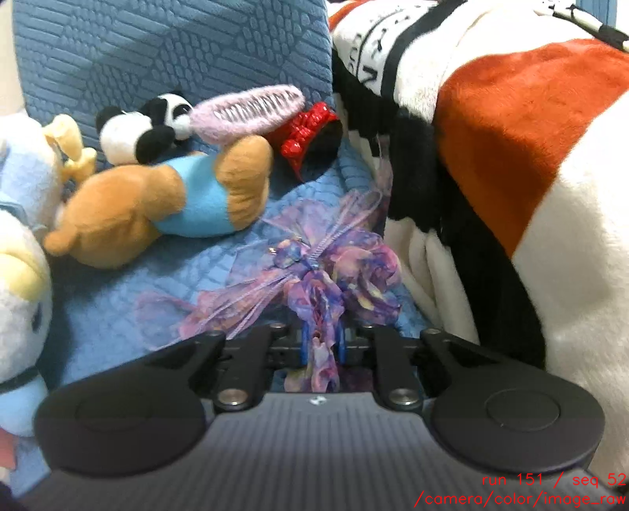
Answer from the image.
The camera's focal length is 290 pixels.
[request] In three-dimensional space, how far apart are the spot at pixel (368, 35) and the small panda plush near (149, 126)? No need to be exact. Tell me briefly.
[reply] About 0.21 m.
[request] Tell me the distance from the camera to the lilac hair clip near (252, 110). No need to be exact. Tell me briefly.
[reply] I'd estimate 0.21 m.
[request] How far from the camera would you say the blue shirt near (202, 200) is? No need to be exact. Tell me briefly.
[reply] Somewhere near 0.20 m.
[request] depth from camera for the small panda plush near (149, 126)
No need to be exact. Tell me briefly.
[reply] Roughly 0.21 m.
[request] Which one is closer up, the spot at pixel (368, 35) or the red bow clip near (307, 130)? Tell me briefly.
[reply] The spot at pixel (368, 35) is closer.
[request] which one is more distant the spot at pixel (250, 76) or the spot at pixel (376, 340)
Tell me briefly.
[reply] The spot at pixel (250, 76) is deeper.
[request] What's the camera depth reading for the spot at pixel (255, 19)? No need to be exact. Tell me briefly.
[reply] That's 0.19 m.
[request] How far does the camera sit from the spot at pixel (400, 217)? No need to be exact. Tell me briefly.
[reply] About 0.18 m.
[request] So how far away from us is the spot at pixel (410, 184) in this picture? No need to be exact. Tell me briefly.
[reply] Maybe 0.16 m.
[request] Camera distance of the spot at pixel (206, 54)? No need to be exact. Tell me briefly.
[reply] Estimated at 0.20 m.
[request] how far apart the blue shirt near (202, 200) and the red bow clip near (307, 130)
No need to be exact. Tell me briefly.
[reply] approx 0.12 m
